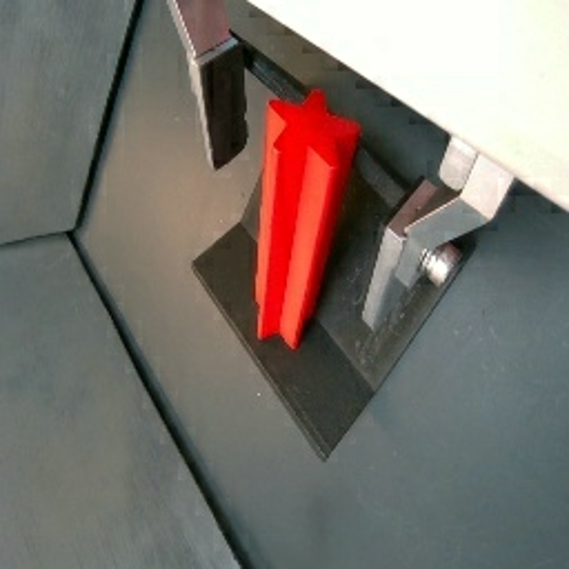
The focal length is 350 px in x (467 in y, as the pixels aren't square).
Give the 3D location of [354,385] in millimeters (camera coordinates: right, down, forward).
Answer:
(43, 42, 194)

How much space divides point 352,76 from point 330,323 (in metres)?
0.106

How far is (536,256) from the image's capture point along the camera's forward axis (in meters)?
0.154

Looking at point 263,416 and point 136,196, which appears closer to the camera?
point 263,416

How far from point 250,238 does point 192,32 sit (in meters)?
0.111

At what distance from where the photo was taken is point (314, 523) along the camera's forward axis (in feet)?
0.748

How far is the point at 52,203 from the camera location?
1.131ft

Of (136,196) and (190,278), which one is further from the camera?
(136,196)

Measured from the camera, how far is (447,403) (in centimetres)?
17.9

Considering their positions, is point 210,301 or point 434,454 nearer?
point 434,454

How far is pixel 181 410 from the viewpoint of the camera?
293mm

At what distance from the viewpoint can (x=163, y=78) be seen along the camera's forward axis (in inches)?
10.93

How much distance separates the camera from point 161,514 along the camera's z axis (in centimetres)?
26.5

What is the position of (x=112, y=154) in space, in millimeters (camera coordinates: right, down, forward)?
(-155, -91, 321)

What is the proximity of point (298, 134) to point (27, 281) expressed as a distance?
34.5cm

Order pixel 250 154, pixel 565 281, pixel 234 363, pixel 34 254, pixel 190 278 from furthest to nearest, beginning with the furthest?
pixel 34 254 → pixel 190 278 → pixel 234 363 → pixel 250 154 → pixel 565 281

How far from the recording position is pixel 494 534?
170mm

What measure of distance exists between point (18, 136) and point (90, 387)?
186mm

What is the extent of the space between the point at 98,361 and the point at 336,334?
0.227 metres

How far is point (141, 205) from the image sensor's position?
303mm

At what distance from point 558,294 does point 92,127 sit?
35.6 cm

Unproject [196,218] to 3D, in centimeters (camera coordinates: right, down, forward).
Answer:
(-6.3, -3.8, 26.7)

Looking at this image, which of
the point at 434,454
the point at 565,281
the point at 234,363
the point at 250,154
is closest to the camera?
the point at 565,281
